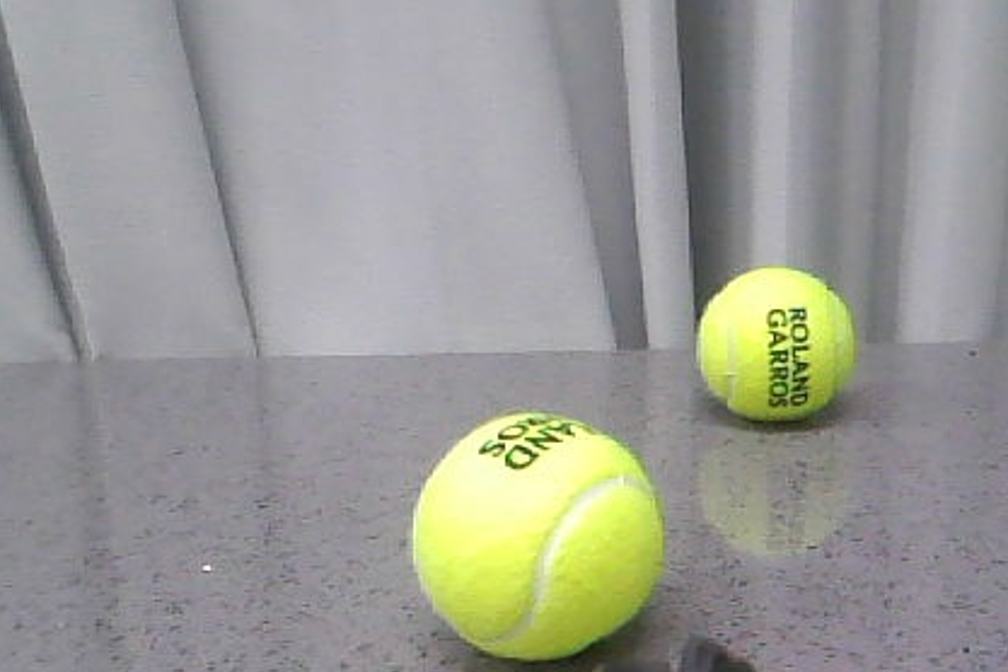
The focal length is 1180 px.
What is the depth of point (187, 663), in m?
0.342
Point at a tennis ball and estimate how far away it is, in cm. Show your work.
Pixel: (537, 523)
Edges: (450, 624), (624, 449)
Apparent size = sqrt((624 - 450)^2 + (624 - 449)^2) = 247 px
True size ≈ 6.6 cm
Distance from the camera = focal length * true size / apparent size = 1180 * 6.6 / 247 = 31.5 cm
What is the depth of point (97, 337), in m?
0.661
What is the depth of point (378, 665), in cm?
33.6
